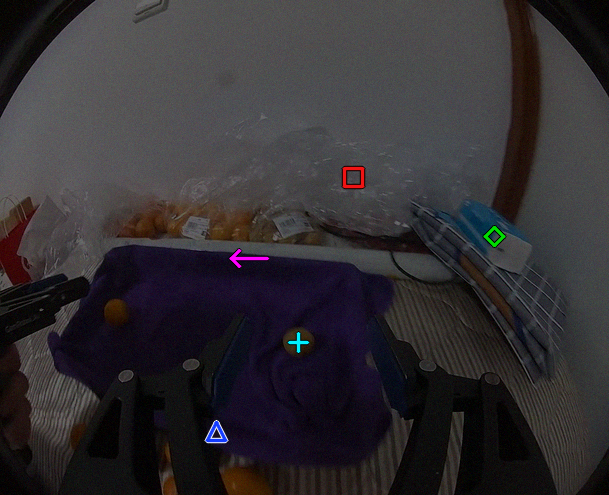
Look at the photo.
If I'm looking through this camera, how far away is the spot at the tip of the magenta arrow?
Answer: 28.1cm.
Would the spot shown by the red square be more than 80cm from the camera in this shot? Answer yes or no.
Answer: No.
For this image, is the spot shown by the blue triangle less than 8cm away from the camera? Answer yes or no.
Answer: No.
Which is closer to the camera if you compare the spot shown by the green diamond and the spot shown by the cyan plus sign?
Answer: The spot shown by the cyan plus sign.
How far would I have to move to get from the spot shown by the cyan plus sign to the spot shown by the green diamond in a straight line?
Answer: 30.1cm.
